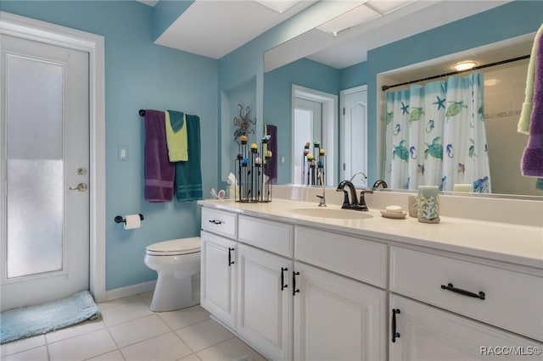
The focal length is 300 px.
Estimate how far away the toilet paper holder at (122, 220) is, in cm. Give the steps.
Edges: (113, 219), (143, 216)
Physical size ~ 24.1 cm
Size in the image = sqrt((143 - 113)**2 + (219 - 216)**2) = 30 px
Depth = focal length * physical size / size in the image = 300 * 24.1 / 30 = 241.0 cm
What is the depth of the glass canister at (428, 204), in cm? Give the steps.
Edges: (428, 185), (428, 223)
Physical size ~ 15.0 cm
Size in the image = 223 - 185 = 38 px
Depth = focal length * physical size / size in the image = 300 * 15.0 / 38 = 118.4 cm
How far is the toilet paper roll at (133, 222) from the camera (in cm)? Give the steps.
Edges: (123, 223), (141, 223)
Physical size ~ 14.1 cm
Size in the image = 141 - 123 = 18 px
Depth = focal length * physical size / size in the image = 300 * 14.1 / 18 = 235.0 cm
